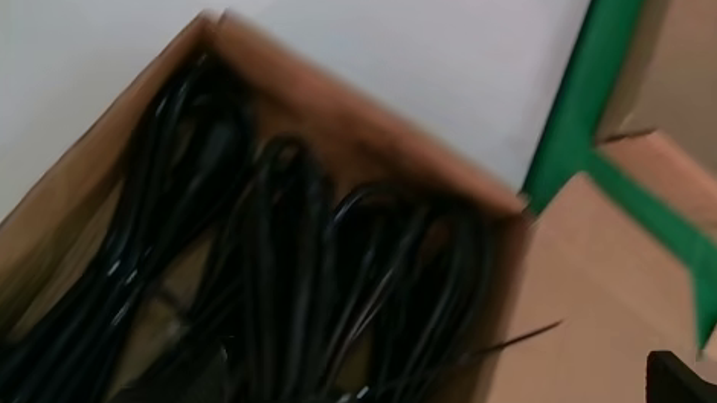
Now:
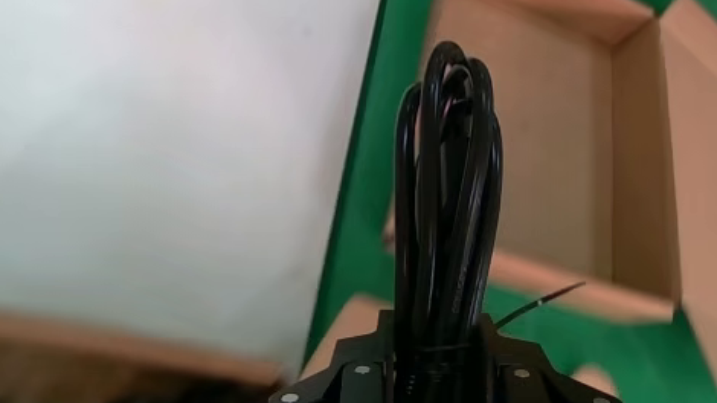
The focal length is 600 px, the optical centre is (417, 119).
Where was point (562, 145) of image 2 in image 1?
out of view
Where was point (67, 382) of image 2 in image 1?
[340, 165]
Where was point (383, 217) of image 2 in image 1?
[597, 121]
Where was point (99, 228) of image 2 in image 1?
[369, 53]
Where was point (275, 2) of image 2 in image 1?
out of view
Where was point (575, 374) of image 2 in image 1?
out of view
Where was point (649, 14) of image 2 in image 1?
out of view
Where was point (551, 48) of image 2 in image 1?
out of view
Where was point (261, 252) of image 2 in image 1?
[488, 118]
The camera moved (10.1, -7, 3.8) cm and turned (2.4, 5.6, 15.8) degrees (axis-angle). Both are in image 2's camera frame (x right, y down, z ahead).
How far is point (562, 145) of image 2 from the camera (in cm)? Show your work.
In image 1: out of view, so can't triangulate
Estimated depth: about 46.8 cm
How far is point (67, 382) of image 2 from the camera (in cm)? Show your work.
In image 1: (340, 165)
Lens distortion: small
With the camera's turn undone = (340, 165) rotated by (-2.4, -5.6, -15.8) degrees = (299, 219)
Parallax in x = 299 - 67 = 232 px
Pixels from centre = 299 - 417 = -118 px
Depth = (focal length * move right - pixels from centre * move ahead) / parallax = (600 * 10.1 - (-118) * 3.8) / 232 = (6060 - (-448.4)) / 232 = 6508.4 / 232 = 28.1 cm
